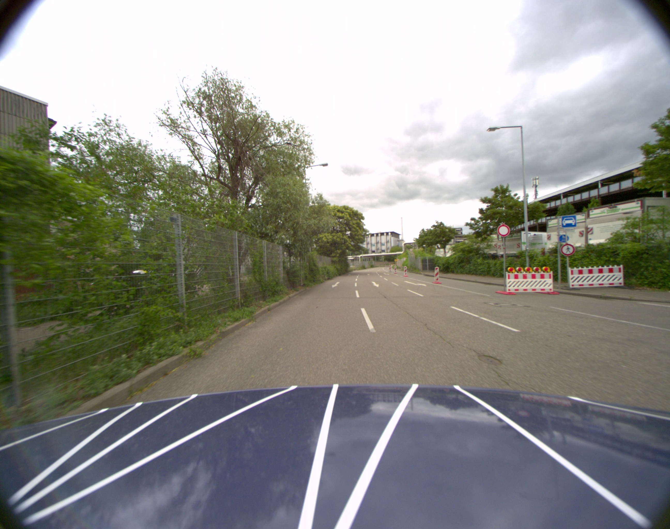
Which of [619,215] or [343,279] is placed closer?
[619,215]

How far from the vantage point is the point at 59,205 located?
2.65 metres

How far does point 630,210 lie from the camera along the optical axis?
12.8 meters

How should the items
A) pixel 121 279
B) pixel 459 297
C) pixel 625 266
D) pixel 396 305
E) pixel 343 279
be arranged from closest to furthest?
pixel 121 279 → pixel 396 305 → pixel 459 297 → pixel 625 266 → pixel 343 279

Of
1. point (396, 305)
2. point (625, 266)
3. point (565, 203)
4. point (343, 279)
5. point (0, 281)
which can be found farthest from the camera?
point (565, 203)

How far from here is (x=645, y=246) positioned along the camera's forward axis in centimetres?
1077

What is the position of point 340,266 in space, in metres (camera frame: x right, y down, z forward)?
(0.61, -0.06, 35.28)

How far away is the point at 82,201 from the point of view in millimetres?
2968

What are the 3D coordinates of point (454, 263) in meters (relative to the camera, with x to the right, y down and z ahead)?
(14.80, -0.47, 29.52)

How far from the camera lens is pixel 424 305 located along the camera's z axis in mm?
8508

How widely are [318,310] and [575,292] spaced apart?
11671mm

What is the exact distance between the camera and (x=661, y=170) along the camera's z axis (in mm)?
11173

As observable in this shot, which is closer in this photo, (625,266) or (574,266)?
(625,266)

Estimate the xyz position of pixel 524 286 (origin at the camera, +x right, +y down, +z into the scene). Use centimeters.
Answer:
(1082, 112, 1356)

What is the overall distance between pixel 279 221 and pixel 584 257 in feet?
57.3

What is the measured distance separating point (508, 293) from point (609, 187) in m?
49.9

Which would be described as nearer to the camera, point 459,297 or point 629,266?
point 459,297

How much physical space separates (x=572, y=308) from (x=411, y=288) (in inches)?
281

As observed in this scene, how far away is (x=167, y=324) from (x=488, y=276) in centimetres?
2285

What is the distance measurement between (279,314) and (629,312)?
10.8 metres

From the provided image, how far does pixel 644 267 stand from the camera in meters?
11.7

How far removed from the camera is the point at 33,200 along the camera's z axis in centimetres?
238

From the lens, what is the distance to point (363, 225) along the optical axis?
42.6 meters
